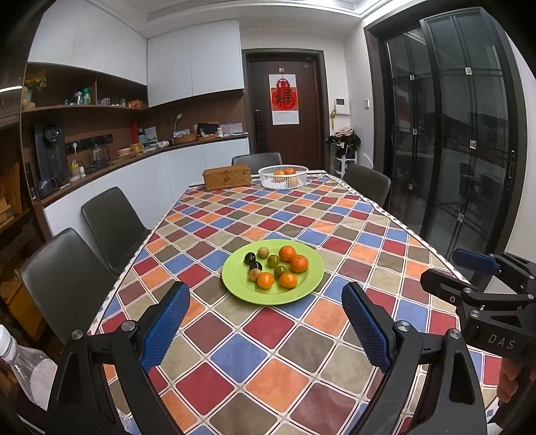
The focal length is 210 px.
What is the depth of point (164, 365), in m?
0.25
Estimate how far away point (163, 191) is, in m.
1.83
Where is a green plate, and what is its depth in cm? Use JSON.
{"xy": [248, 291], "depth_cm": 38.7}
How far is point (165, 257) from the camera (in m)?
0.53
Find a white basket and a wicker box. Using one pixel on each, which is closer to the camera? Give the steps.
White basket: pixel (283, 176), depth ≈ 92.3 cm
Wicker box: pixel (227, 178), depth ≈ 106.0 cm
Compare the depths: 92.3 < 106.0
Answer: white basket
